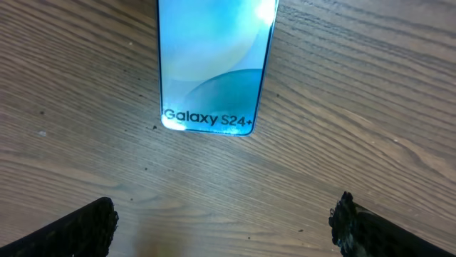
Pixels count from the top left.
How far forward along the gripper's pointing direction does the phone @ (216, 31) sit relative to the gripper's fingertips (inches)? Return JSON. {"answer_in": 3.6}
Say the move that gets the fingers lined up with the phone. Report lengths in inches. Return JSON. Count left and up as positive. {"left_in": 0.3, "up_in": 2.5}
